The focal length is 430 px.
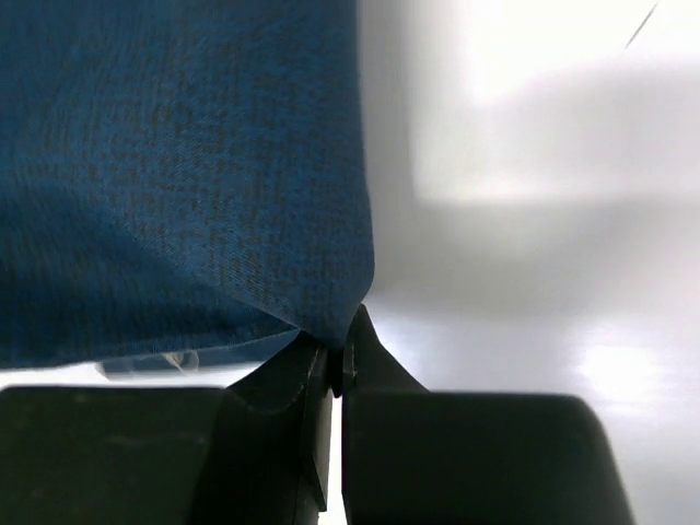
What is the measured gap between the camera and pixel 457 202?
0.535ft

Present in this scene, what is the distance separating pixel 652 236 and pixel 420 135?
0.299ft

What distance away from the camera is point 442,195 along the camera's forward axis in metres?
0.164

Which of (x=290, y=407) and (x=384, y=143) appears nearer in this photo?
(x=290, y=407)

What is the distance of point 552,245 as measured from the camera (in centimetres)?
16.0

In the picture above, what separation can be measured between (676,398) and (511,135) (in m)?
0.119

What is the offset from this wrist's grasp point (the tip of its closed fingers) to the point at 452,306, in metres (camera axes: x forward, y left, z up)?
(0.023, -0.043, 0.000)

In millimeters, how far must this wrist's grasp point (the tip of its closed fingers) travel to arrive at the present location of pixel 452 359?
56

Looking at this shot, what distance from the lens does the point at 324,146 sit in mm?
138

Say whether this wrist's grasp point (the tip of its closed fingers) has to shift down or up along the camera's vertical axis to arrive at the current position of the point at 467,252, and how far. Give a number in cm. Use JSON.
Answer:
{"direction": "up", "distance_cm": 2.2}

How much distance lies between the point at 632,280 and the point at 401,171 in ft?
0.310

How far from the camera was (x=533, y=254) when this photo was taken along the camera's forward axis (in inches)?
6.36

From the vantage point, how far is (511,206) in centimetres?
16.0

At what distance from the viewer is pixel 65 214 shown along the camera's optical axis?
165 mm

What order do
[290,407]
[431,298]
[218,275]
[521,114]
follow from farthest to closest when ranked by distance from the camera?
[431,298] > [521,114] > [218,275] > [290,407]

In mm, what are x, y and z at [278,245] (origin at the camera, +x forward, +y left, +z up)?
(125, 24, 4)

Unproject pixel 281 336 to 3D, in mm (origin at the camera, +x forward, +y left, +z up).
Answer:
(177, 32, -32)

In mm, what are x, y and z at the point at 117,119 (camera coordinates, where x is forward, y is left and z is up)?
(151, 86, 50)

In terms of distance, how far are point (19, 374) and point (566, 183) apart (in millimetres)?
277

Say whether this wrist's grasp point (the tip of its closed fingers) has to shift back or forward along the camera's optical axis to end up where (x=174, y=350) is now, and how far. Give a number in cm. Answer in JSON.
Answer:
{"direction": "forward", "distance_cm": 2.1}

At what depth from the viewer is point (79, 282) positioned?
173mm

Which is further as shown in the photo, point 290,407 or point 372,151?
point 372,151

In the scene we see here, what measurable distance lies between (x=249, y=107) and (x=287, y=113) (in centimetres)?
1.2

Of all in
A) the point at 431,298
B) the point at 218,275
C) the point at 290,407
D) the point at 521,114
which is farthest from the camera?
the point at 431,298

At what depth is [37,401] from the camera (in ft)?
0.110

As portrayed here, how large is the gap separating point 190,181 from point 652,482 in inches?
8.26

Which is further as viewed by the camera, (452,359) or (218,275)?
(452,359)
